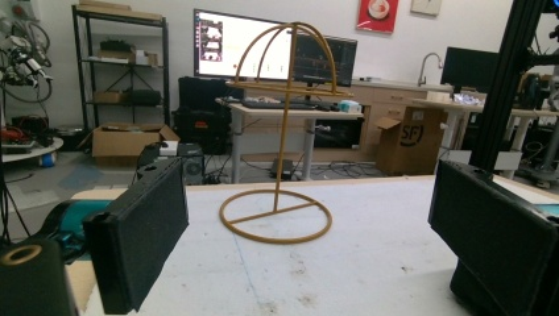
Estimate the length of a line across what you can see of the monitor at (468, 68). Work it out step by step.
Real span ≈ 34.6 cm
Edges: (466, 86), (472, 50)
Span in the image = √((472 − 466)² + (86 − 50)²) = 36 px
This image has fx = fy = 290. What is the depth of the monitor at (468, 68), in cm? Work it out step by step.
Distance = focal length × real span / span in the image = 290 × 34.6 / 36 = 278.7 cm
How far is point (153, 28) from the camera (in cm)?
283.4
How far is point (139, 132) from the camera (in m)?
2.363
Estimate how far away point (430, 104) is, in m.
2.327
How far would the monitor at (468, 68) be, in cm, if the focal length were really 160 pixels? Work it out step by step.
Distance = focal length × real span / span in the image = 160 × 34.6 / 36 = 153.8 cm
